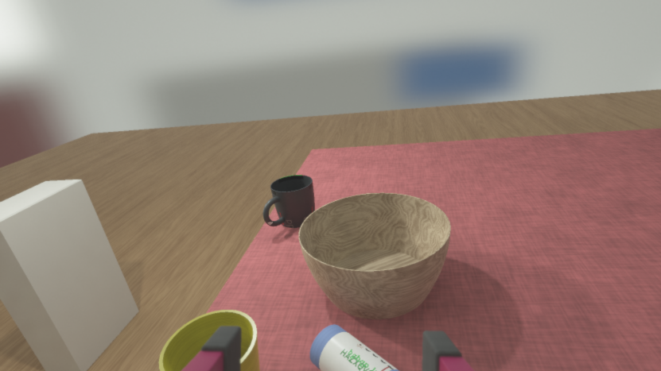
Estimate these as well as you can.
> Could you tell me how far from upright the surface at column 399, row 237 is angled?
~21°
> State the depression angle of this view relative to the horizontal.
~23°
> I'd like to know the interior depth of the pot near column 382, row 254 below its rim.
~0.085 m
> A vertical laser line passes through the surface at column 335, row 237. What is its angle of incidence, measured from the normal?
~72°
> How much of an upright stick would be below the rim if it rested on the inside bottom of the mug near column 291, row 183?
~0.072 m
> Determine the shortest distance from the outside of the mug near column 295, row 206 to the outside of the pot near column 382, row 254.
~0.108 m
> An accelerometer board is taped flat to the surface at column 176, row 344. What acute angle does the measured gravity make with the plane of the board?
~8°
